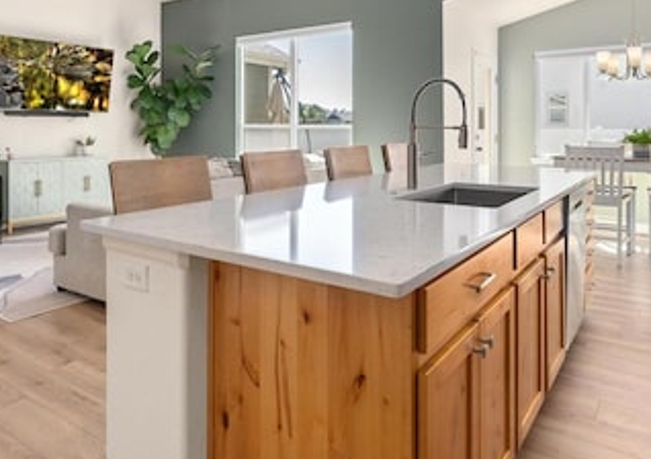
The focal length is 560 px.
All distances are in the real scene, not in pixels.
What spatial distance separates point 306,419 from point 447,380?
1.07 ft

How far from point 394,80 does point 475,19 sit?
1.21 m

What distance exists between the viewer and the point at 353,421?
125 cm

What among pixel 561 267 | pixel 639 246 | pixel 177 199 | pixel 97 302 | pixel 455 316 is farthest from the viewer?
pixel 639 246

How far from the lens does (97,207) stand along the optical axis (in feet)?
11.0

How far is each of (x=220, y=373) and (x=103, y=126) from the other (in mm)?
6147

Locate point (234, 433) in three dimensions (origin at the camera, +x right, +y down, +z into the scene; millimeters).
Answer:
(-229, 492, 1464)

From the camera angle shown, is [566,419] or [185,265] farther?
[566,419]

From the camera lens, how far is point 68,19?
619 cm

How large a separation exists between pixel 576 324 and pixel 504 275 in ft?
4.56

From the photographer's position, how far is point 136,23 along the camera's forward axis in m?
6.91

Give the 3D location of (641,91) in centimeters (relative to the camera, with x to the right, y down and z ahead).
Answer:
(338, -150, 587)

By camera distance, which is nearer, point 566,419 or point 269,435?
point 269,435

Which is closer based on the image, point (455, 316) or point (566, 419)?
point (455, 316)

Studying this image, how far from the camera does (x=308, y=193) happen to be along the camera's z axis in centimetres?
222

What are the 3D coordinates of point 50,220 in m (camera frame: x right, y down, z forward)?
(-3.09, -0.13, 6.20)

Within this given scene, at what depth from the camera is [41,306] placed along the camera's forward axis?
3.44 meters

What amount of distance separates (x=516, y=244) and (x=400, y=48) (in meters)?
3.99

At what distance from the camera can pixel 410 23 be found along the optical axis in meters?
5.23

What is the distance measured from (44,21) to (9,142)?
1424 mm

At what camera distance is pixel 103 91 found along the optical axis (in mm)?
6489

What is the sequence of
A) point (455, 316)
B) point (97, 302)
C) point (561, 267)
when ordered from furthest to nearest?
point (97, 302) > point (561, 267) > point (455, 316)

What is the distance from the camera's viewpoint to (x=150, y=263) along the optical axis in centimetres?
145
